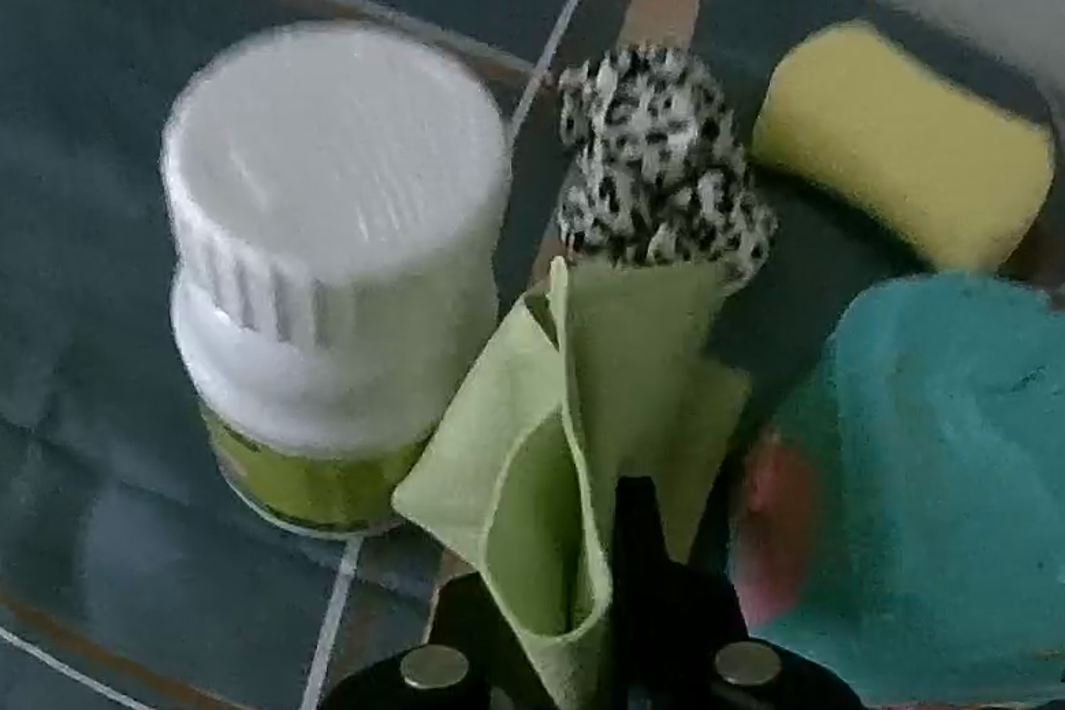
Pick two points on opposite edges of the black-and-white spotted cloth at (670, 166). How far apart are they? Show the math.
True span ≈ 5.2 cm
Edges: (570, 162), (752, 171)
Span in the image = √((752 - 570)² + (171 - 162)²) = 182 px
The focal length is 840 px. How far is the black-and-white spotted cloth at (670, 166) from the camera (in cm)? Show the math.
Distance from the camera = focal length × true span / span in the image = 840 × 5.2 / 182 = 24.0 cm
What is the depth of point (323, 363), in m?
0.12
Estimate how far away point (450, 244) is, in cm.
10.8
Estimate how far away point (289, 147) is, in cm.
11.0
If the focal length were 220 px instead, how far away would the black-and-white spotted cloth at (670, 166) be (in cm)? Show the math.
Distance from the camera = focal length × true span / span in the image = 220 × 5.2 / 182 = 6.3 cm
